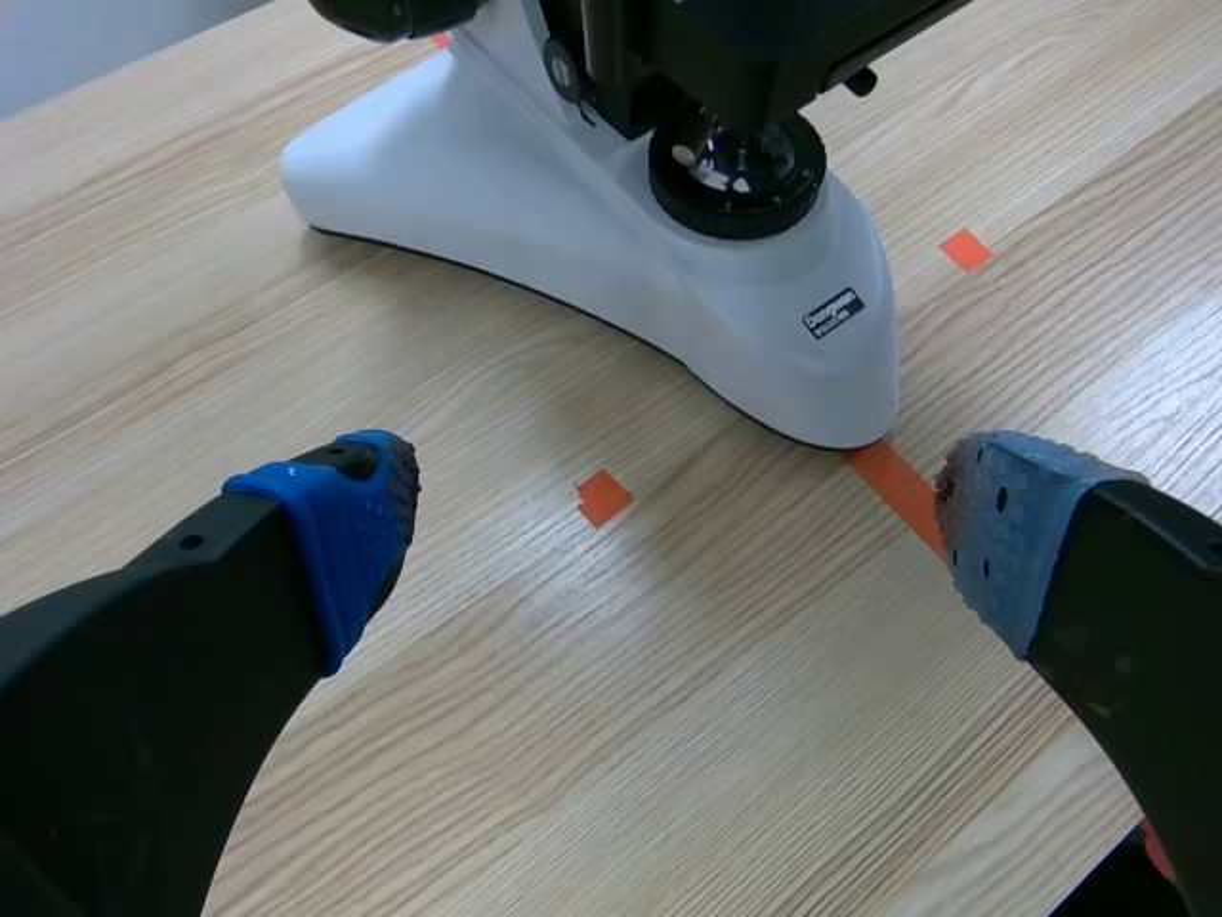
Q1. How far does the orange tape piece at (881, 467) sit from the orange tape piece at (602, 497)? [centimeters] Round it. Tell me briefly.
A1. That's roughly 11 centimeters.

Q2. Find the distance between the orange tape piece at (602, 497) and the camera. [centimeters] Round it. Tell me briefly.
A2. Depth: 30 centimeters.

